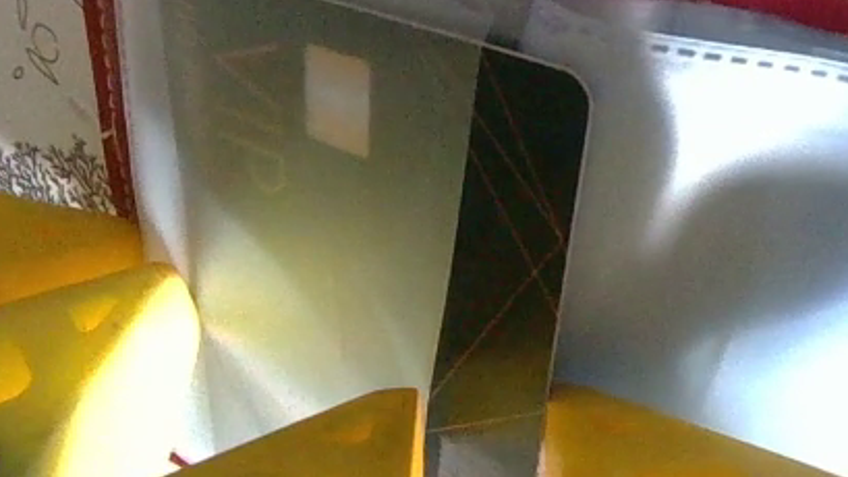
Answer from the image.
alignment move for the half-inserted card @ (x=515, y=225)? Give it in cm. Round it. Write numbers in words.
zero centimetres to the right, three centimetres up

